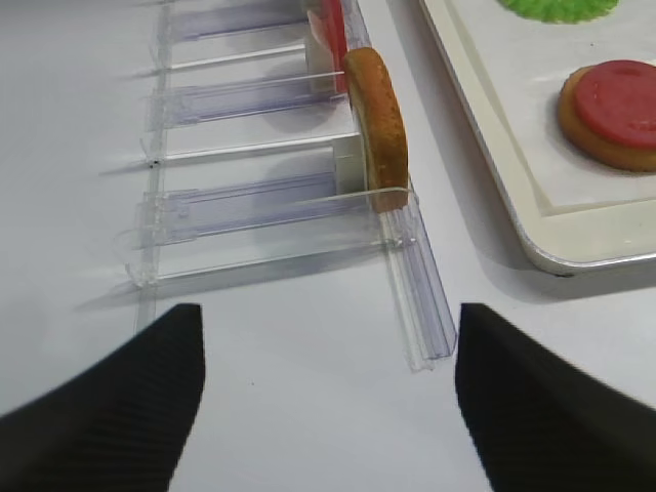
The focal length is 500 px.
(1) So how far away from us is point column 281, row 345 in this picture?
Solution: 29.2 centimeters
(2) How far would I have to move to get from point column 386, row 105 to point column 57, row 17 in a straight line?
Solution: 41.0 centimeters
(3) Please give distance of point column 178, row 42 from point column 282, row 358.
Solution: 32.2 centimeters
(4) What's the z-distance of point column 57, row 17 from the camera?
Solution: 50.3 centimeters
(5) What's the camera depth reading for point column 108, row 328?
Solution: 30.7 centimeters
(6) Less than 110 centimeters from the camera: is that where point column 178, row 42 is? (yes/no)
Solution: yes
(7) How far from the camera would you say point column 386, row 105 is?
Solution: 26.3 centimeters
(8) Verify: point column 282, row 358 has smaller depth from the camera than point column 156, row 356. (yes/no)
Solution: no
